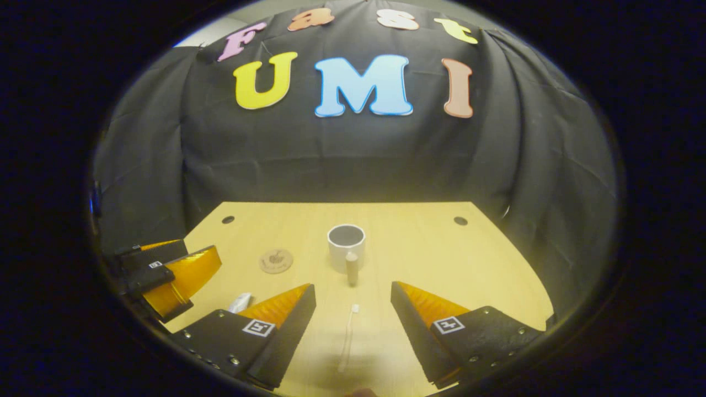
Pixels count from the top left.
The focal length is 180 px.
Locate a slim pale toothbrush with one point.
Answer: (348, 336)
Of the two, pixel (320, 224) and pixel (346, 278), which one is farther back?
Answer: pixel (320, 224)
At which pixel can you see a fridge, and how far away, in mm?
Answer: fridge not visible
Point to the pale wooden desk.
Answer: (441, 259)
